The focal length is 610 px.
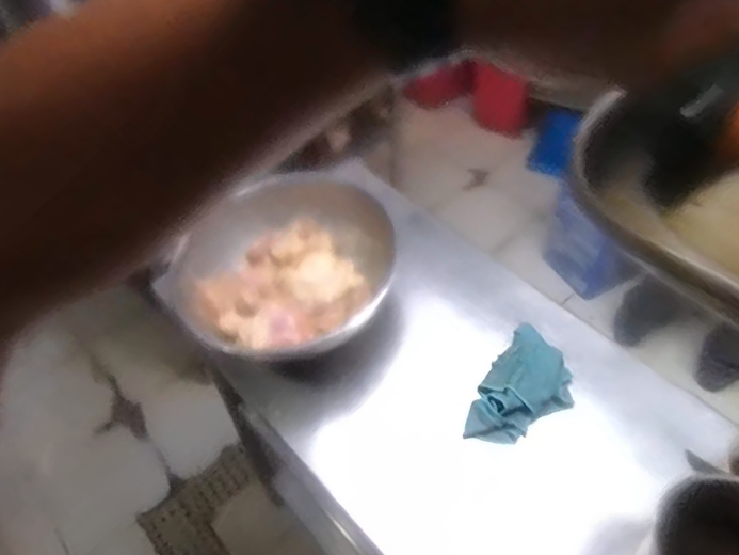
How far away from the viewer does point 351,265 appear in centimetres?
90.0

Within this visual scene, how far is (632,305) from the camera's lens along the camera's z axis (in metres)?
1.90

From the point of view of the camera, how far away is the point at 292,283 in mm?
864

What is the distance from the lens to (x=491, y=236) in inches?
100.38

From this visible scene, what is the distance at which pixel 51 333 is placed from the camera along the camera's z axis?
5.753 feet

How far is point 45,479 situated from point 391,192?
1.42 metres

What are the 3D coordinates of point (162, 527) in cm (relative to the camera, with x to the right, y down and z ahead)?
(-54.8, 66.2, 162.2)

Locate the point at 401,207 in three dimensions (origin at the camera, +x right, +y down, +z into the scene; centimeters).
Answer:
(5.4, -11.9, 103.8)

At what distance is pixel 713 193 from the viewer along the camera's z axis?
24.7 cm

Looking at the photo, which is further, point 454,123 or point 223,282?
point 454,123

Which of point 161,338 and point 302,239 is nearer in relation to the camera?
point 302,239

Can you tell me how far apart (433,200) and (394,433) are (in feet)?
4.91

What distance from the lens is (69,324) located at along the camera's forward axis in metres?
1.76

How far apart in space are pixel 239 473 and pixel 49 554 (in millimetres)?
540

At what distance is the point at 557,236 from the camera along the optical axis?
1926 millimetres

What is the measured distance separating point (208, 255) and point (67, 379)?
1175 mm

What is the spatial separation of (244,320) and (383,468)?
53.5 centimetres

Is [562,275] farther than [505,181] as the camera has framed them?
No

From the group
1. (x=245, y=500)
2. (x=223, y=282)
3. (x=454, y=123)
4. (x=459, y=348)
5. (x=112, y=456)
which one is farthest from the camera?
(x=454, y=123)

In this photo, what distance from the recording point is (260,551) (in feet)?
5.07

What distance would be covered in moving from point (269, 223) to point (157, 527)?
1.07 meters

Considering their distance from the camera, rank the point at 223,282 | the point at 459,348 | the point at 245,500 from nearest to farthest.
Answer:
1. the point at 223,282
2. the point at 459,348
3. the point at 245,500

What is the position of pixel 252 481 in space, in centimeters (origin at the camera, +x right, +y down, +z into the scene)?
(-32.4, 56.3, 169.0)
